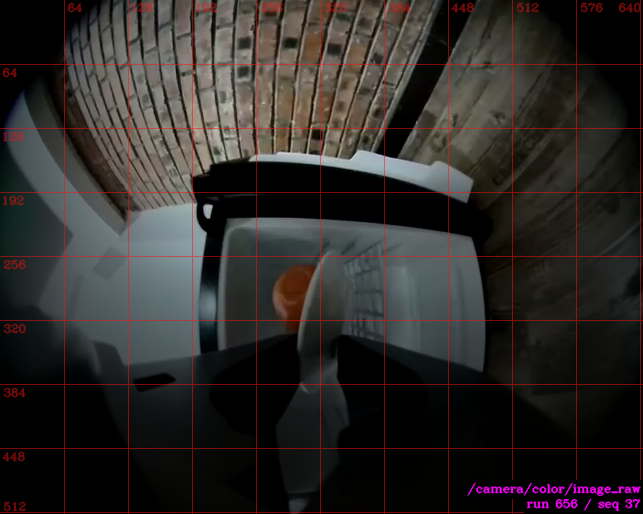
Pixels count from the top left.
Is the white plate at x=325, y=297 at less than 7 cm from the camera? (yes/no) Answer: No
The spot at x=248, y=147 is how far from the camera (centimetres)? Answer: I'd estimate 42.4 cm.
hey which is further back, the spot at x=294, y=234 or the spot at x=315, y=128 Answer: That's the spot at x=315, y=128.
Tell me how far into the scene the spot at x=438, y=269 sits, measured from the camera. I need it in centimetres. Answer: 28.4 cm or so.
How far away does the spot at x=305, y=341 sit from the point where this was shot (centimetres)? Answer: About 8.3 cm.
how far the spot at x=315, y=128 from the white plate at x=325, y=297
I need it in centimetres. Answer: 53.7 cm
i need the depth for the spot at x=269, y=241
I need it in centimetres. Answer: Depth: 17.4 cm.
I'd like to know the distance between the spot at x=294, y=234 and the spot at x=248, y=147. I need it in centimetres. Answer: Around 48.9 cm.
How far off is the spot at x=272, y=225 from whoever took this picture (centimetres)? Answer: It's roughly 15.2 cm from the lens.
